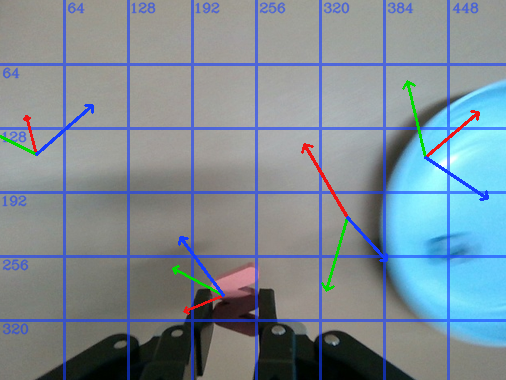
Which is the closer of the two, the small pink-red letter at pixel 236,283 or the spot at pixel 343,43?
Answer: small pink-red letter at pixel 236,283
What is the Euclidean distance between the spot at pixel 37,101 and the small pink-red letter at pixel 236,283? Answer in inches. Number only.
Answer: 8.2
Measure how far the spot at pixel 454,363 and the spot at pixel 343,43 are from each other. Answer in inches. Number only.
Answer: 11.0
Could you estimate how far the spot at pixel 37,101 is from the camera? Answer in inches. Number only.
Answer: 9.2
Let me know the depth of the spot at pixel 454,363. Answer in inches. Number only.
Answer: 10.2
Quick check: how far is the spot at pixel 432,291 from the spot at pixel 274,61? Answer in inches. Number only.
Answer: 8.5
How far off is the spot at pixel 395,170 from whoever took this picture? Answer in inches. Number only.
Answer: 9.5
